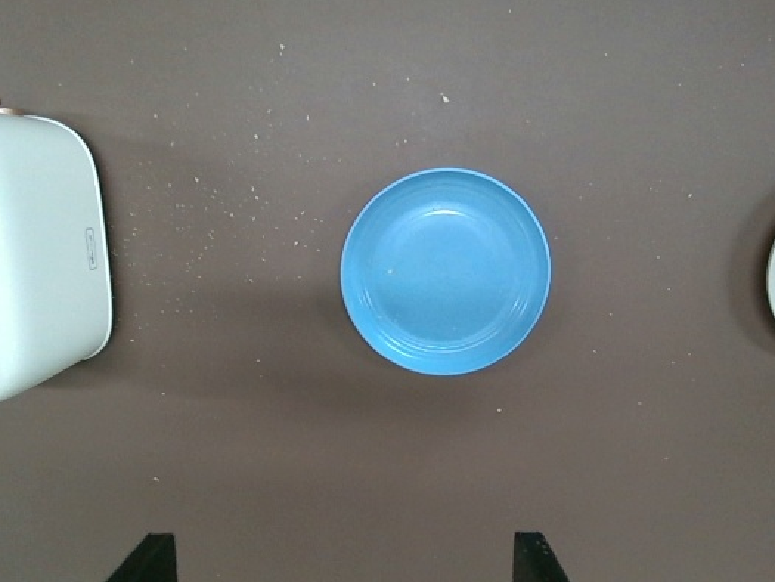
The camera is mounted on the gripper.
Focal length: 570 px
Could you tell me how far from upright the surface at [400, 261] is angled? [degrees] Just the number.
89

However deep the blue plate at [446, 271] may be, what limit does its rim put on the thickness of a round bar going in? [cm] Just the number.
18.6

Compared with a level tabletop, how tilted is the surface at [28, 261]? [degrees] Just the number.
85

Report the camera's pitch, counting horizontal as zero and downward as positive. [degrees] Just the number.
79

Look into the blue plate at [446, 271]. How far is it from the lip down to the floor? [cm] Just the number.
1.8

